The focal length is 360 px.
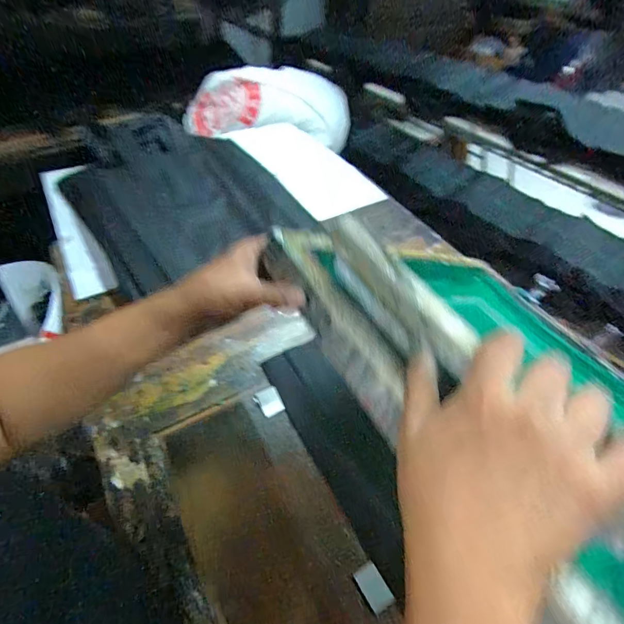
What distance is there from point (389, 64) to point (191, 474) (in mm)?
1229

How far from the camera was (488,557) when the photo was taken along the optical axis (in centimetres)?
17.0

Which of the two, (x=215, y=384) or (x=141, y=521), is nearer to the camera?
(x=141, y=521)

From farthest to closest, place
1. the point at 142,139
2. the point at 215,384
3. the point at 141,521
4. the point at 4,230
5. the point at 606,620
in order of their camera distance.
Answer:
1. the point at 142,139
2. the point at 4,230
3. the point at 215,384
4. the point at 141,521
5. the point at 606,620

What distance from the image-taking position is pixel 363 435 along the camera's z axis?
49.2 cm

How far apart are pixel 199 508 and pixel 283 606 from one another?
146 mm

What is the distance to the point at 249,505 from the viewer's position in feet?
1.509

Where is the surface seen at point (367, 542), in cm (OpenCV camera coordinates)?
(6.6, 27.4, 42.5)

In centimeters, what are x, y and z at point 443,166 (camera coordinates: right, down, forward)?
(58.4, -64.6, 158.6)

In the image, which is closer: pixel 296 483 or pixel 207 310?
pixel 207 310

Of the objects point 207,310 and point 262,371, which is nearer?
point 207,310

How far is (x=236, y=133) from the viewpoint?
1151 mm

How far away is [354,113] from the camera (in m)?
1.219

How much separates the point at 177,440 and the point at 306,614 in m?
0.261

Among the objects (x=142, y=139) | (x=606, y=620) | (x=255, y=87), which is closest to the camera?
(x=606, y=620)

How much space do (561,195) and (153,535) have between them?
2080 millimetres

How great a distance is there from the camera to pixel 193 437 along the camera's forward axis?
50.5 centimetres

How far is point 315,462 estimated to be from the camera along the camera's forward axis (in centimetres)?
48.7

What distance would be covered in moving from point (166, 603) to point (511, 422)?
1.356 feet

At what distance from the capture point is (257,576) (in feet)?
1.355

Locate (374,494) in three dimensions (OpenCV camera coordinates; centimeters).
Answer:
(7.9, 23.1, 45.2)

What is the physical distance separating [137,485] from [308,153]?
119.0cm

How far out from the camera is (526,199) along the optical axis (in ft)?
4.844
